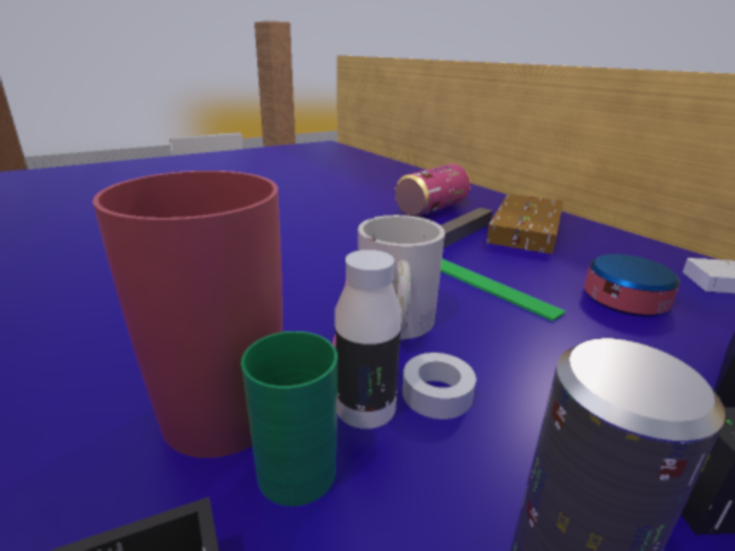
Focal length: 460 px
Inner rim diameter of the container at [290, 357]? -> 0.048 m.
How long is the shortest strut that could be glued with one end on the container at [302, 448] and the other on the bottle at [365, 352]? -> 0.026 m.
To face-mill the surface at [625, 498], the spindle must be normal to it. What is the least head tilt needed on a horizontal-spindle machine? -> 0°.
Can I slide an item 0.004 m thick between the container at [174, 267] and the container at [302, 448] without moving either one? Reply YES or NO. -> YES.
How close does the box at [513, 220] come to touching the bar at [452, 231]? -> 0.009 m.
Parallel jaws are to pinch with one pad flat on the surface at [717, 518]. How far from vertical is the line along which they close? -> 90°.
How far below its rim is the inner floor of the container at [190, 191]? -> 0.158 m.
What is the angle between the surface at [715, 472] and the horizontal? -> 90°.
